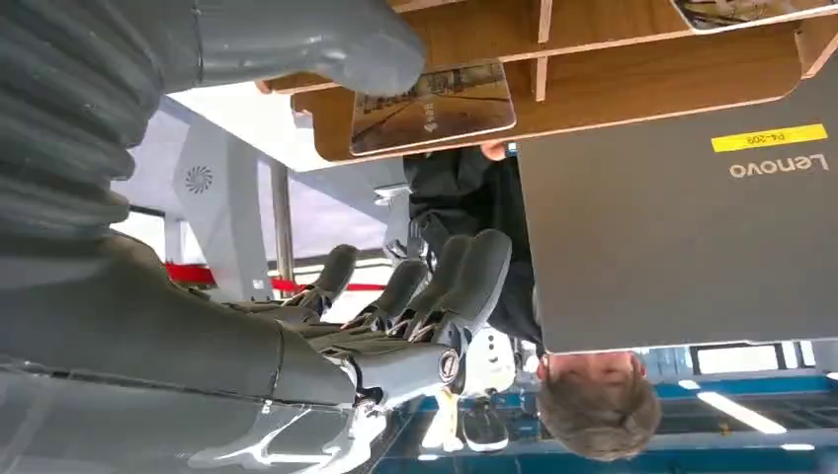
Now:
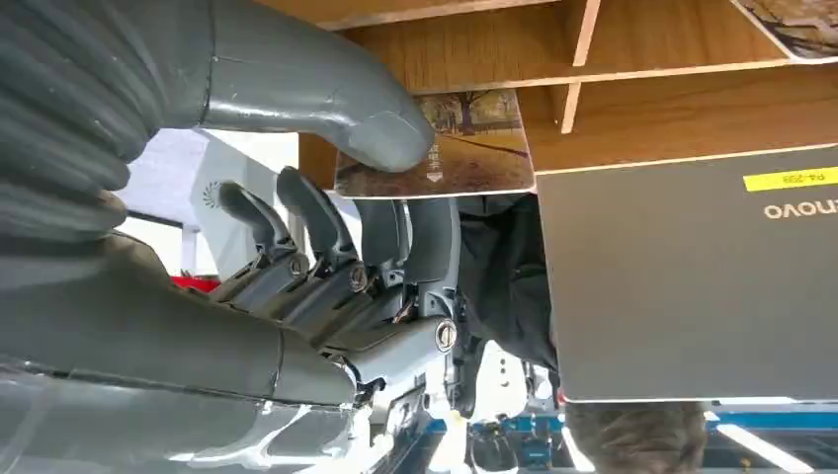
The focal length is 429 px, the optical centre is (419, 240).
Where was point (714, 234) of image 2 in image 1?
[684, 193]
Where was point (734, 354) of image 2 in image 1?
[702, 303]
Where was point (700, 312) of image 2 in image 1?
[670, 266]
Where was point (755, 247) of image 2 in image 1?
[721, 204]
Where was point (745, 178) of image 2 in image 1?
[713, 140]
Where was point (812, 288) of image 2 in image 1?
[772, 240]
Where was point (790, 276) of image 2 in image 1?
[752, 229]
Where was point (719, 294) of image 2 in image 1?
[689, 249]
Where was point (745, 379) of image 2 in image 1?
[711, 326]
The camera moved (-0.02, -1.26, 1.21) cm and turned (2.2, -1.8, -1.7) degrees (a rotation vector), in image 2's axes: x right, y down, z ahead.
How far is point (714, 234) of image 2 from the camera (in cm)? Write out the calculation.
Match in image 1: (684, 193)
Lens distortion: small
Corrected for the turn = (684, 193) rotated by (-2.2, 1.8, 1.7) degrees = (703, 217)
Shift in y = 217 − 234 = -17 px
Pixels from centre = 217 − 240 = -23 px
Depth = (focal length × move down − pixels from centre × move ahead) ÷ shift = (429 × (-1.26) − (-23) × 1.21) ÷ (-17) = (-540.54 − (-27.83)) ÷ (-17) = -512.71 ÷ (-17) = 30.2 cm
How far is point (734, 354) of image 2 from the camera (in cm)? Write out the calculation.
Match in image 1: (702, 303)
Lens distortion: small
Corrected for the turn = (702, 303) rotated by (-2.2, 1.8, 1.7) degrees = (721, 330)
Shift in y = 330 − 354 = -24 px
Pixels from centre = 330 − 240 = 90 px
Depth = (focal length × move down − pixels from centre × move ahead) ÷ shift = (429 × (-1.26) − 90 × 1.21) ÷ (-24) = (-540.54 − 108.9) ÷ (-24) = -649.44 ÷ (-24) = 27.1 cm
